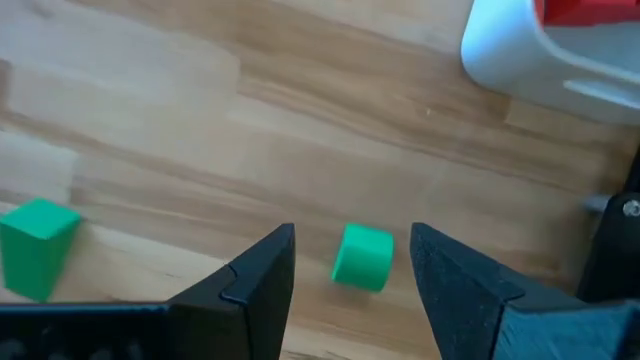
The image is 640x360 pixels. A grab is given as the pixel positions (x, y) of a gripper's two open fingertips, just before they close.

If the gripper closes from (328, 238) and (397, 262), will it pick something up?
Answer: Yes

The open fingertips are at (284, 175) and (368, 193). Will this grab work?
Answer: No

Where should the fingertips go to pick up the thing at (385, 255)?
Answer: [[320, 245], [402, 265]]

